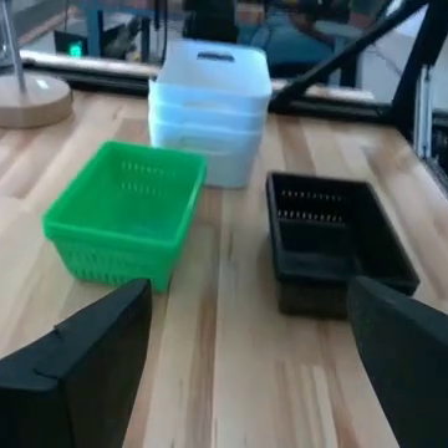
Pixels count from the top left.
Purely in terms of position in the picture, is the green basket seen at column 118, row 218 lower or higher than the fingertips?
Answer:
Higher.
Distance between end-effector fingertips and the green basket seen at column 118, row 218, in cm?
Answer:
35.7 centimetres.
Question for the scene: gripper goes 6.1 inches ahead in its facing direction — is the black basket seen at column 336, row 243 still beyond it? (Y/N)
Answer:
Y.
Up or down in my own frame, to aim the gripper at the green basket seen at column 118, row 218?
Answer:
Down.
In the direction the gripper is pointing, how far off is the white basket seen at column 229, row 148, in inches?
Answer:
15.1 inches.
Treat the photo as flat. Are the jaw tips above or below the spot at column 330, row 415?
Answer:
Above.
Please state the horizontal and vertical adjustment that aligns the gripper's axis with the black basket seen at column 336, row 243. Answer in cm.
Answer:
Right 11.9 centimetres and down 11.4 centimetres.
